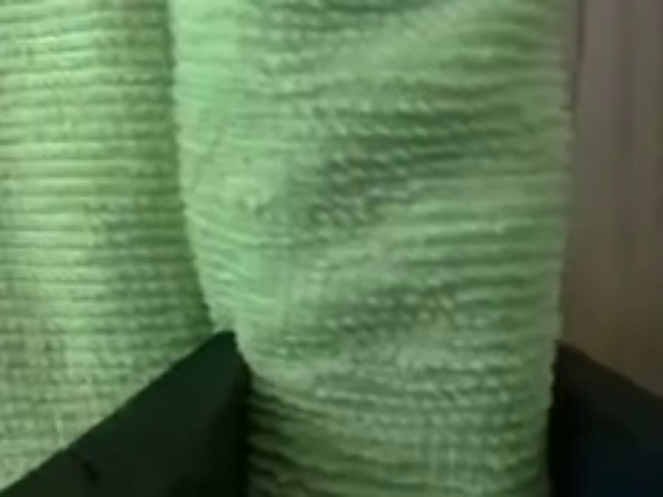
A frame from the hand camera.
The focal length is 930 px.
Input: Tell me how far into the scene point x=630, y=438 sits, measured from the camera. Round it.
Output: about 0.08 meters
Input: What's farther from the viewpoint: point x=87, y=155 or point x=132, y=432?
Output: point x=87, y=155
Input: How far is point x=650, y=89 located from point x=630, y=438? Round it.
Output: about 0.04 meters
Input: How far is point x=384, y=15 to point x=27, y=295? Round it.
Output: about 0.05 meters
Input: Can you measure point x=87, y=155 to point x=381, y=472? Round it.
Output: about 0.05 meters
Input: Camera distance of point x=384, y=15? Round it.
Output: about 0.09 meters
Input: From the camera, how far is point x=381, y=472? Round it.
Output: about 0.09 meters
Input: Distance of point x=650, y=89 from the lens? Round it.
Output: about 0.10 meters
